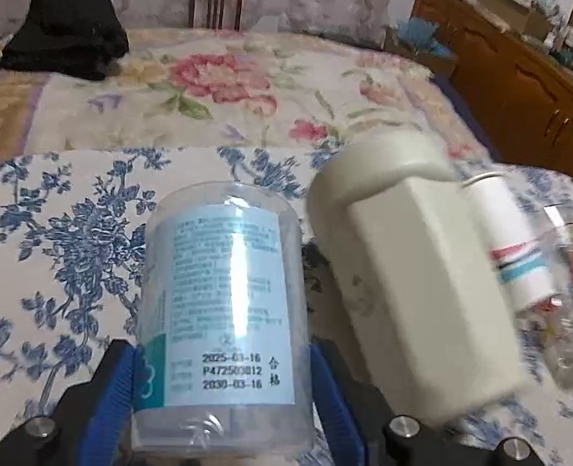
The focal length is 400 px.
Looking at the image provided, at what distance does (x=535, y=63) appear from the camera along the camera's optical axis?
1.26 metres

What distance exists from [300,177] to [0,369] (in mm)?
234

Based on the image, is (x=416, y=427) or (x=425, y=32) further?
(x=425, y=32)

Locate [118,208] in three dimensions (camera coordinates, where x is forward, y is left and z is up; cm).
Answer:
(23.5, 10.5, 1.6)

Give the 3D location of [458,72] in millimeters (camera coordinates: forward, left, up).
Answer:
(1688, -856, 769)

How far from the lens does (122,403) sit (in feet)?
0.30

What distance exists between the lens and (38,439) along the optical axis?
0.202 ft

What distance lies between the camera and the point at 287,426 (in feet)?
0.31

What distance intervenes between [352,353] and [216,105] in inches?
30.09

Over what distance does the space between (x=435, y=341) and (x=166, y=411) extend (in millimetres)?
104

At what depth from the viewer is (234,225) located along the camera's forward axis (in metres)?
0.12

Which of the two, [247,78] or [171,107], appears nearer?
[171,107]

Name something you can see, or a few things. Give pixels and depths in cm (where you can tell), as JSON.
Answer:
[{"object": "wooden cabinet", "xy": [571, 121]}, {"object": "pale blue label", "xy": [224, 309], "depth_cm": 10.9}, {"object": "floral cover", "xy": [216, 95], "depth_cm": 88.8}]

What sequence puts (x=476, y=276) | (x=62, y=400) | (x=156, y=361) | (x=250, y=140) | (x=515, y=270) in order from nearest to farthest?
(x=62, y=400)
(x=156, y=361)
(x=476, y=276)
(x=515, y=270)
(x=250, y=140)

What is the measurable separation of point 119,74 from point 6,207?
809mm

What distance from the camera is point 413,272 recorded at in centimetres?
16.0

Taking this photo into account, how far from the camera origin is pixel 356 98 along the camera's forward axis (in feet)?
3.32

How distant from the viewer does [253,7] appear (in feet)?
5.69
